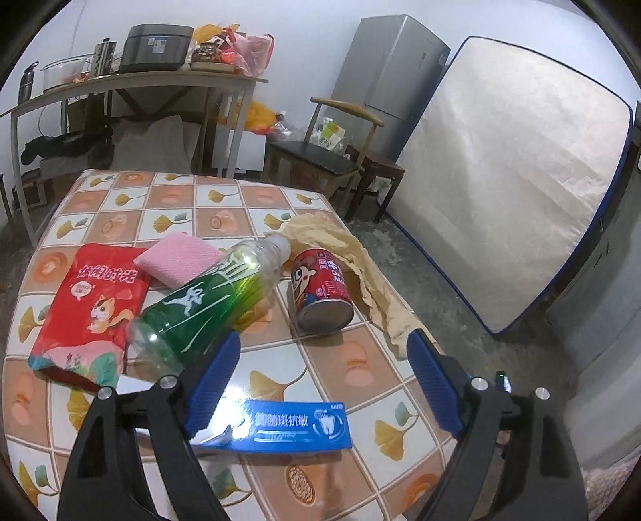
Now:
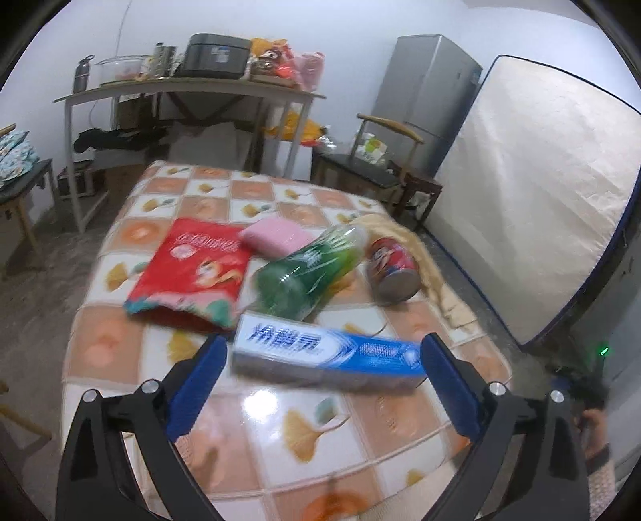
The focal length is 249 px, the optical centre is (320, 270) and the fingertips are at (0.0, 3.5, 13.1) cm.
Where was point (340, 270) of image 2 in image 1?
[238, 306]
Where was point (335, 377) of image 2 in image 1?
[227, 451]
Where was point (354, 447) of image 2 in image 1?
out of view
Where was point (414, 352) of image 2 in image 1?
[333, 418]
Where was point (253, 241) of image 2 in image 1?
[148, 270]
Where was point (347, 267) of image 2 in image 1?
[252, 299]
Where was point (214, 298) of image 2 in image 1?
[102, 351]
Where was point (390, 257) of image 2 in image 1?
[309, 280]
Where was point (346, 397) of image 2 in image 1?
[248, 467]
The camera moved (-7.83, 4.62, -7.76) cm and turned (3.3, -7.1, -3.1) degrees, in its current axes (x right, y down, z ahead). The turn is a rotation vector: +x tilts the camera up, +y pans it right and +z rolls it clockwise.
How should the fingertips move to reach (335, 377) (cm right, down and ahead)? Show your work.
In image 1: (227, 451)
Lens distortion: too large to triangulate
Estimated depth ≈ 22.8 cm
Right of the camera ≈ 1.4 cm
Down from the camera ≈ 10.5 cm
From the fingertips = (right, down, depth) − fingertips = (1.4, 10.5, 22.8) − (0.0, 3.5, 13.1) = (1.4, 7.0, 9.7) cm
Would closing now pinch that exact spot? no
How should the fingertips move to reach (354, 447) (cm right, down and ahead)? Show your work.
In image 1: out of view, so can't triangulate
Estimated depth ≈ 18.9 cm
Right of the camera ≈ 3.2 cm
Down from the camera ≈ 16.7 cm
From the fingertips = (right, down, depth) − fingertips = (3.2, 16.7, 18.9) − (0.0, 3.5, 13.1) = (3.2, 13.2, 5.8) cm
Would closing now pinch that exact spot? no
